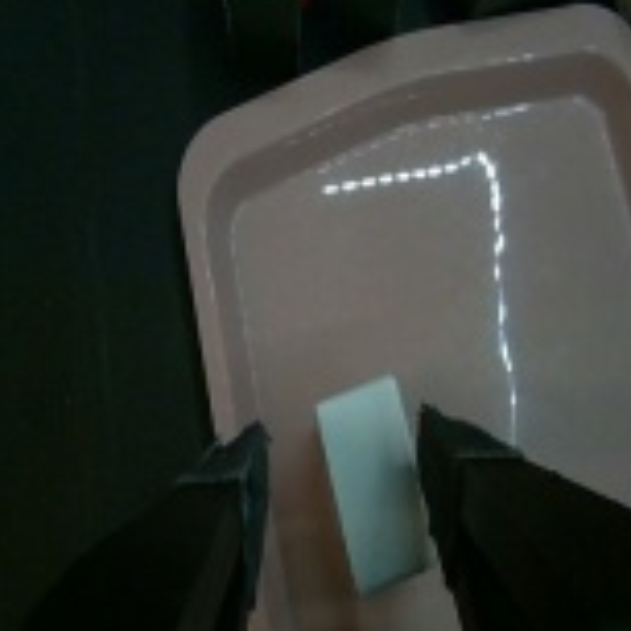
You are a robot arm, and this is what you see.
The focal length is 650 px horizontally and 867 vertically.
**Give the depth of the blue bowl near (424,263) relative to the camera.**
I can't tell, because I don't see any blue bowl.

**How far into the scene is the surface at (315,286), counting from the camera?**
That's 19.9 cm.

**Give me the direct distance from the surface at (616,422) to the pink tray near (604,381).**
Roughly 1.0 cm in a straight line.

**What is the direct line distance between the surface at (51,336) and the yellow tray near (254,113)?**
No yellow tray in view, so I can't say.

